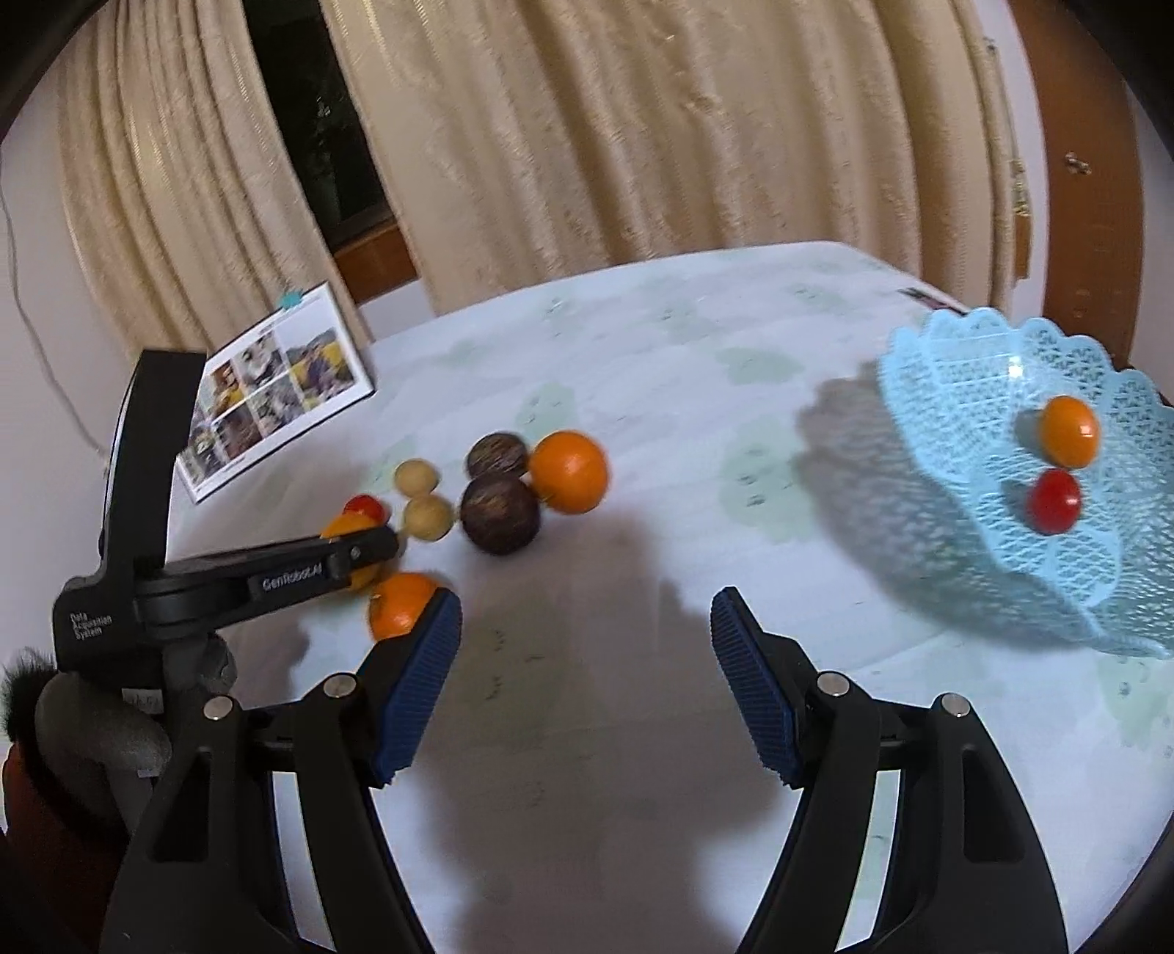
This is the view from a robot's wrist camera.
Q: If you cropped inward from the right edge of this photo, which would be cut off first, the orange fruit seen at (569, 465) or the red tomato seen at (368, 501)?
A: The orange fruit
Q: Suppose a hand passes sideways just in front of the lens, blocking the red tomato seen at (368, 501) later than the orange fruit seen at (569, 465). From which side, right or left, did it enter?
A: Right
